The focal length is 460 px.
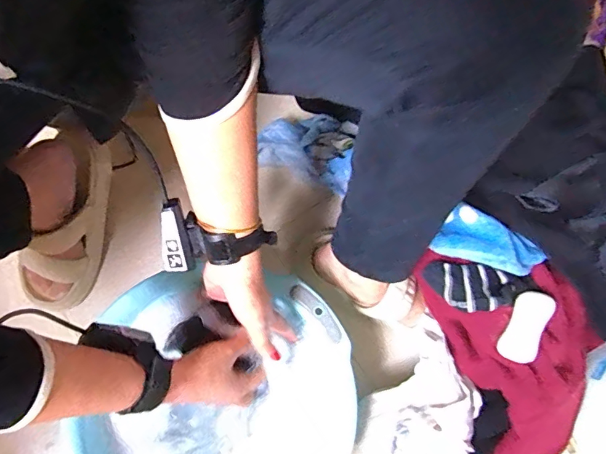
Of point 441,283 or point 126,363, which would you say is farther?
point 441,283

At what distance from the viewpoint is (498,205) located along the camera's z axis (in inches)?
22.65

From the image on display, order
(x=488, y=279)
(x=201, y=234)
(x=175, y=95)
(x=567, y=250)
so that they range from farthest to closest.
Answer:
(x=567, y=250), (x=488, y=279), (x=201, y=234), (x=175, y=95)

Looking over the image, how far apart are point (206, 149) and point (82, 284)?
14.38 inches

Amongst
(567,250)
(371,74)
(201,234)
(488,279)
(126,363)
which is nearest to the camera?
(371,74)

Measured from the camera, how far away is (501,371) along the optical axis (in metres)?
0.524

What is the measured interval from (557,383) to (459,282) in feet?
0.478

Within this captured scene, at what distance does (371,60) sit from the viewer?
11.41 inches

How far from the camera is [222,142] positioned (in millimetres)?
361

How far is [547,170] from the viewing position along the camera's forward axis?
1.973 ft

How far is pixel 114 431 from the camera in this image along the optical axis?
532mm

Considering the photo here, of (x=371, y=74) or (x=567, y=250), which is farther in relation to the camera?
(x=567, y=250)

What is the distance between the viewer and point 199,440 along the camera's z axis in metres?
0.559

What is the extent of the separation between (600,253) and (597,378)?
164 mm

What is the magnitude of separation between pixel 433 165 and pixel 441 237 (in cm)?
21.4

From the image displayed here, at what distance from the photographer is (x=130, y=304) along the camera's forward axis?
1.693ft

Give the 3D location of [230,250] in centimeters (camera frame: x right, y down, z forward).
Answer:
(-6.7, 2.1, 42.3)

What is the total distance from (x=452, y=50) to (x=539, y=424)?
42.7 centimetres

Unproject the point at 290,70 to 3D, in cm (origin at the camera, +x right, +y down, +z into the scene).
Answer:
(-0.9, -11.2, 32.7)

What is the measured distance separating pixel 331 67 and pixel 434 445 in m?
0.446

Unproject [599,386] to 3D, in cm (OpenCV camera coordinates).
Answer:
(36.9, 19.9, 56.7)

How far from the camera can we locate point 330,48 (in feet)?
0.986
